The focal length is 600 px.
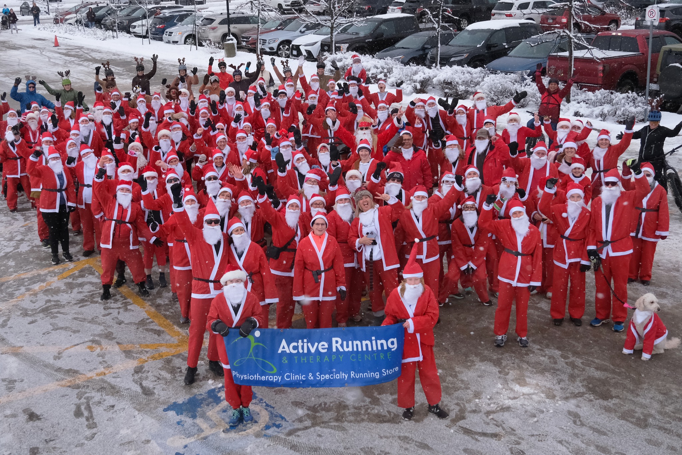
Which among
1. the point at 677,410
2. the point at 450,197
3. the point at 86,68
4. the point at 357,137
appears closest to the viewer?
the point at 677,410

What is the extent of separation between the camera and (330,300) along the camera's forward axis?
6.23 m

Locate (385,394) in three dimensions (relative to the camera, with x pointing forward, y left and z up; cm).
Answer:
(566, -42, -157)

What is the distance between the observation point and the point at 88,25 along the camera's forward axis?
3878cm

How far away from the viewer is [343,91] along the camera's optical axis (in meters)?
11.9

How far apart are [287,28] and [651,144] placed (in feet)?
64.0

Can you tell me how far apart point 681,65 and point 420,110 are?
749 centimetres

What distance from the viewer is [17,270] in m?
8.77

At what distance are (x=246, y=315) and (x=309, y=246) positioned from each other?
3.71ft

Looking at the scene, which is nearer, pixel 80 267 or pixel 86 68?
pixel 80 267

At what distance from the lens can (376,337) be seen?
522cm

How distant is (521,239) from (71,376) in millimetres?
4788

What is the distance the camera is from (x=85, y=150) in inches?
346

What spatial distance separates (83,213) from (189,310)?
307cm

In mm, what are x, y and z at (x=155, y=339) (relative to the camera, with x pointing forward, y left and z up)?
(6801, 2104, -1262)

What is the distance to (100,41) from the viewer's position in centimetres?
3312

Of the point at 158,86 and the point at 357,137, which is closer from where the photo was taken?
the point at 357,137

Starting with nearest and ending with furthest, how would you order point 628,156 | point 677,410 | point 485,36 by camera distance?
point 677,410, point 628,156, point 485,36

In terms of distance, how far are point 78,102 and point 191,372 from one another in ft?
29.5

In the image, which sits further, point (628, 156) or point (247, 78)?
point (247, 78)

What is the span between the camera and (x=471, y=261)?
23.2 feet

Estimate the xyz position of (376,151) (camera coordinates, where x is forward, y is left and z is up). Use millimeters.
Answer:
(9750, -570, 1232)

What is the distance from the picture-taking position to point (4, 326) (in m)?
7.15
